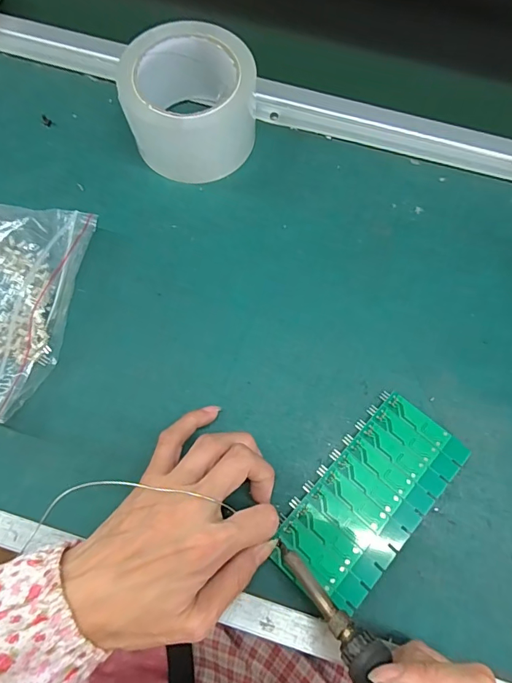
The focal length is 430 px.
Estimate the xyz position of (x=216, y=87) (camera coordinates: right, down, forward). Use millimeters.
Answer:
(-35, -224, 376)

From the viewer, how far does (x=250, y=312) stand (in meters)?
0.326

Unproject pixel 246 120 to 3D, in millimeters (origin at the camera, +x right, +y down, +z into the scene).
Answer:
(-8, -182, 350)

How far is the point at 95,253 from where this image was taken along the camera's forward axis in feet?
1.078

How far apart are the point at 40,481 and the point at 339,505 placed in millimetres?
200

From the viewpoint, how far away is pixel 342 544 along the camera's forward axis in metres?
0.268

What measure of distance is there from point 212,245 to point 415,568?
0.271m

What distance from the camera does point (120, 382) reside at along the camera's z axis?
0.307 meters

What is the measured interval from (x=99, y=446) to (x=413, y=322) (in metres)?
0.247

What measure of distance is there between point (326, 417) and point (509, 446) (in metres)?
0.128

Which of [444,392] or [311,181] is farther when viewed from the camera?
[311,181]

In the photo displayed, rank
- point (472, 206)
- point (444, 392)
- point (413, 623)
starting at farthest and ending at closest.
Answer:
point (472, 206)
point (444, 392)
point (413, 623)

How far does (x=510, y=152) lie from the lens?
372mm

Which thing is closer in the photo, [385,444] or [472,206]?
[385,444]

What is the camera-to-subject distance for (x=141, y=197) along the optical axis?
1.198 feet

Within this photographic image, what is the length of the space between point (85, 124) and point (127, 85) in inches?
3.29

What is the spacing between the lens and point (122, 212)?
0.356 metres

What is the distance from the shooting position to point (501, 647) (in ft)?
0.850

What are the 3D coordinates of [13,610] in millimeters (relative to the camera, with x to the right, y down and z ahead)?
(-123, 137, 216)

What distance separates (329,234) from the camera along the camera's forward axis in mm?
345

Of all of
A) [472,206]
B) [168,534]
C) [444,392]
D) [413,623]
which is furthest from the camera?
[472,206]

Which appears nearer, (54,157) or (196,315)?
(196,315)

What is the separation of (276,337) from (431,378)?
0.117 metres
